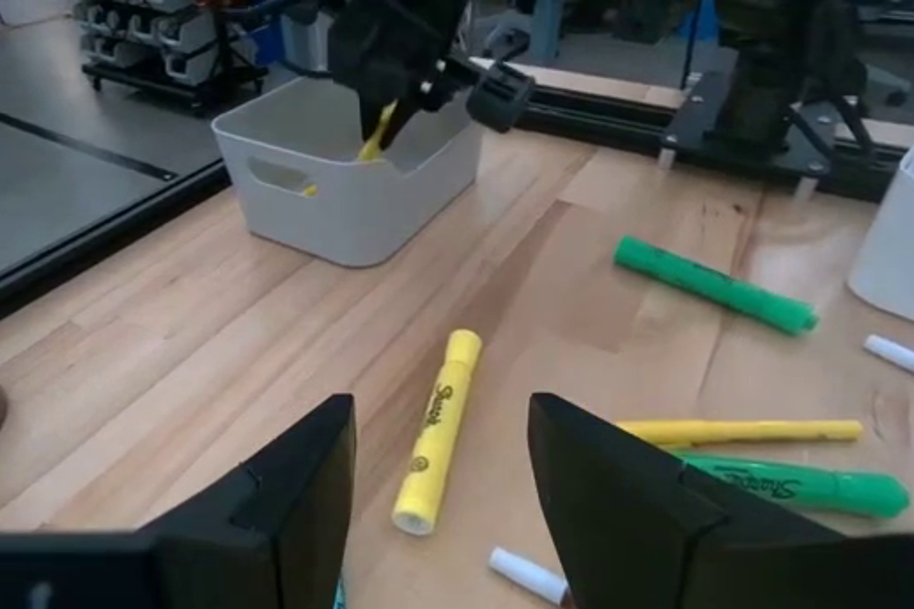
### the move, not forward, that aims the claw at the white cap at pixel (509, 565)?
0.036 meters right; 0.115 meters down.

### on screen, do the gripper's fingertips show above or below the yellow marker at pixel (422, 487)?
Above.

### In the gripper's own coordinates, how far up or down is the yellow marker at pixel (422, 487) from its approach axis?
0.095 meters down.

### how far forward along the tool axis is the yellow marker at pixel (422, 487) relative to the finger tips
Approximately 0.111 meters.

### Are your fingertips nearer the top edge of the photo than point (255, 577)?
Yes.

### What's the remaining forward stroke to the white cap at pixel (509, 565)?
Approximately 0.087 meters.

